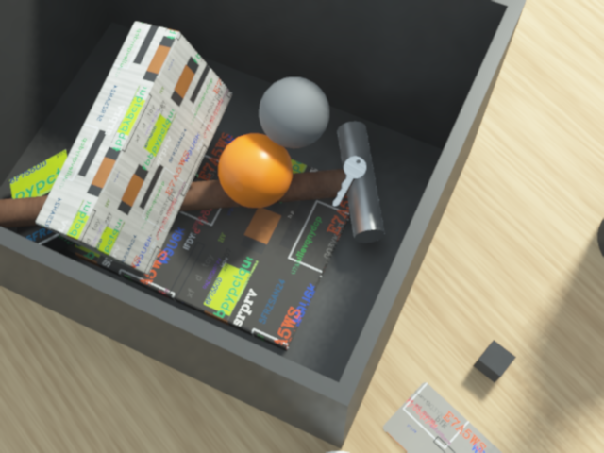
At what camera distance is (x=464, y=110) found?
18.99 inches

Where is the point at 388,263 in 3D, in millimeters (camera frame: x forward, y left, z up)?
(674, -77, -33)

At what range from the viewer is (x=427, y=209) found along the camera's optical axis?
0.457m

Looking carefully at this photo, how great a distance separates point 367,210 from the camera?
647 mm

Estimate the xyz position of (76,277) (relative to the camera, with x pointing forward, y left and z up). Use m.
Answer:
(0.448, 0.133, -0.031)

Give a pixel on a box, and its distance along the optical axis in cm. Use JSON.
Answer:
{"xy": [138, 149], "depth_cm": 55.2}

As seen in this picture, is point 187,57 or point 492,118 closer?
point 187,57

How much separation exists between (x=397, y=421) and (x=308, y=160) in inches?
9.93

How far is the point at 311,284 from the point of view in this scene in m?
0.654

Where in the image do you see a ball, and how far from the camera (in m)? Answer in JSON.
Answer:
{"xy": [293, 112], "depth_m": 0.581}

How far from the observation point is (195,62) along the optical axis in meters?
0.582

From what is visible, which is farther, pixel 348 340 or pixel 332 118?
pixel 332 118

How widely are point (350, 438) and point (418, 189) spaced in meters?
0.234

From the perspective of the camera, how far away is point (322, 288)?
667 millimetres

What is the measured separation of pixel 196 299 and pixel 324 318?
4.39 inches

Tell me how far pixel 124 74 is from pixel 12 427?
0.312m

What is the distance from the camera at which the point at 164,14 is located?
0.724 metres

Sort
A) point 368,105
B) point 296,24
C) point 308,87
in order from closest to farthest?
point 308,87, point 296,24, point 368,105

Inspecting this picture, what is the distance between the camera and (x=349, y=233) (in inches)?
27.01
